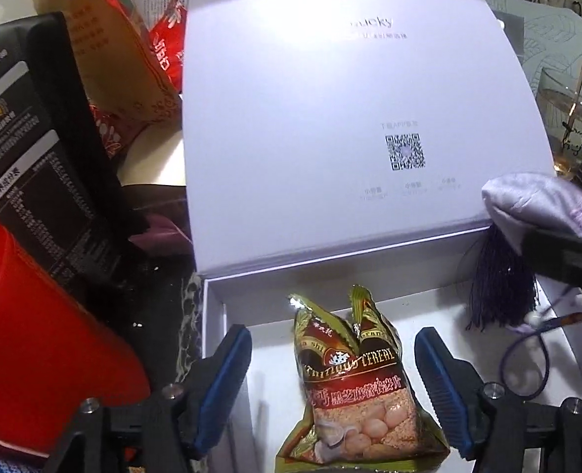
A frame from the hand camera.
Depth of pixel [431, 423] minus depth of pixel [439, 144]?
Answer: -3.1 cm.
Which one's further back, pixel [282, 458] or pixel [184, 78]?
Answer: Pixel [184, 78].
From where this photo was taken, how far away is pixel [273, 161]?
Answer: 14.4 cm.
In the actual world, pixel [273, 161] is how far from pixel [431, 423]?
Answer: 14.6 cm.
